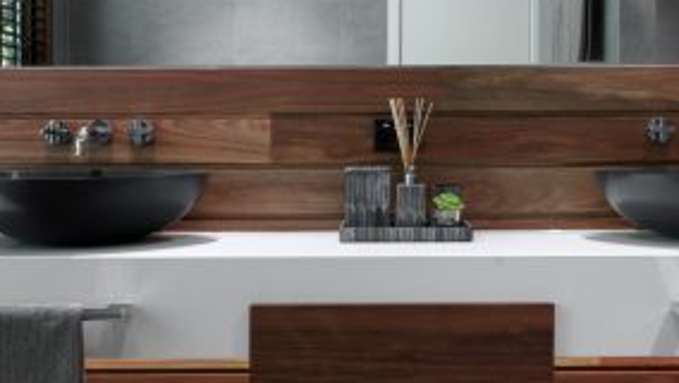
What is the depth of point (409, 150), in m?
2.557
